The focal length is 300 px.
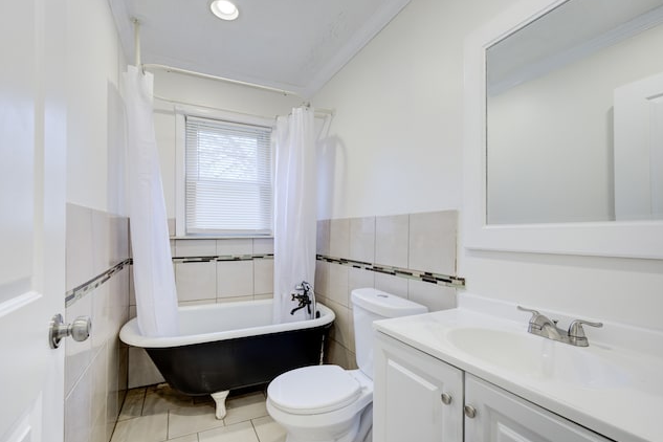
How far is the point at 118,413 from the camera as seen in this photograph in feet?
6.34

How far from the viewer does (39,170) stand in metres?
0.58

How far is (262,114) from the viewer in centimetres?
273

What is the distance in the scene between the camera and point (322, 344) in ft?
7.04

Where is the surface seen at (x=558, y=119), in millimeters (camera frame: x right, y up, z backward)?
(822, 366, -1099)

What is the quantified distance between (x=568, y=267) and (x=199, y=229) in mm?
2430

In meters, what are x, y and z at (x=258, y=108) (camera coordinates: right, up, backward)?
(-0.66, 1.01, -2.72)

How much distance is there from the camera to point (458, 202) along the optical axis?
1375mm

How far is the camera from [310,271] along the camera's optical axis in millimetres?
2391

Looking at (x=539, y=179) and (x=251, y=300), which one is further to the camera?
(x=251, y=300)

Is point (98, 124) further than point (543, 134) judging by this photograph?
Yes

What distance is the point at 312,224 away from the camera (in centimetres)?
239

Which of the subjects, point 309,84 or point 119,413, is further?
point 309,84

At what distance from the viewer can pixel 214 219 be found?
2.59m

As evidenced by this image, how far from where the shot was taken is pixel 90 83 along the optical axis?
1360 millimetres

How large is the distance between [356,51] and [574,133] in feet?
5.09

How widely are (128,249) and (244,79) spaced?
1.67 metres

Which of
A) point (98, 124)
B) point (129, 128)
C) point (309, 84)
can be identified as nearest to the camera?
point (98, 124)

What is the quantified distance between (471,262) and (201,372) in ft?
5.43

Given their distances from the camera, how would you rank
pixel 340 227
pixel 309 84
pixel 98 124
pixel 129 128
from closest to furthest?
1. pixel 98 124
2. pixel 129 128
3. pixel 340 227
4. pixel 309 84

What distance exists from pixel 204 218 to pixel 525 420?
2453 mm

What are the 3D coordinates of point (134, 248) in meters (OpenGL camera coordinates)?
(-1.18, -0.17, -1.82)

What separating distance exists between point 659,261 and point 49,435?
5.05 feet
